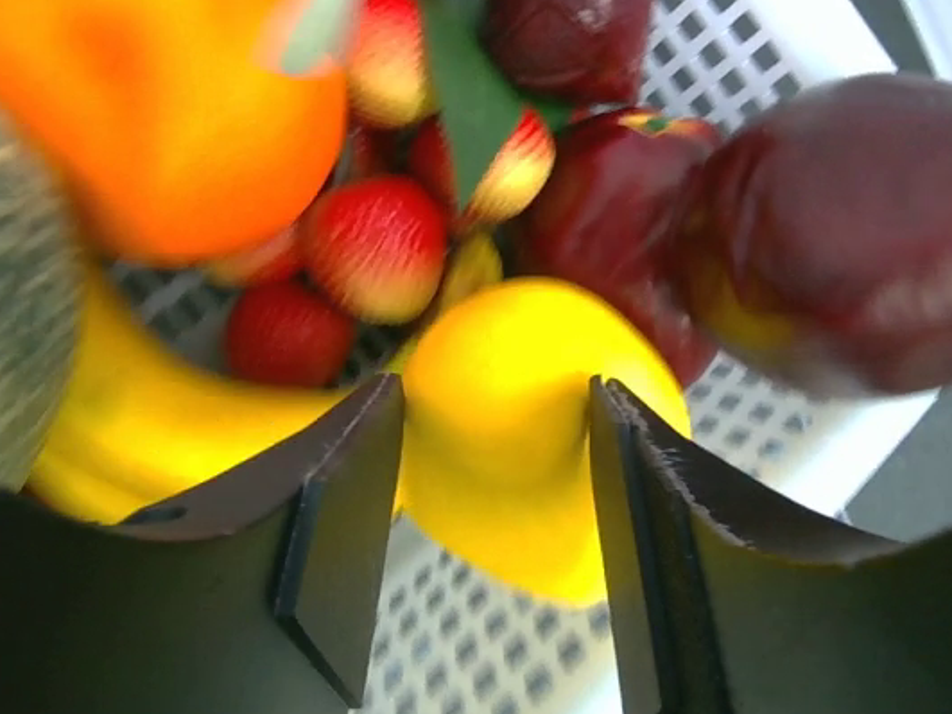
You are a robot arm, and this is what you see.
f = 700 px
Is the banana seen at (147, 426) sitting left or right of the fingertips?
left
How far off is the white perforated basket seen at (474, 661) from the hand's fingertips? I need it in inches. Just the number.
2.9
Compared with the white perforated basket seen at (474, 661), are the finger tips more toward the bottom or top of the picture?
top
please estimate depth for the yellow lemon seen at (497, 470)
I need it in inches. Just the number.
5.9
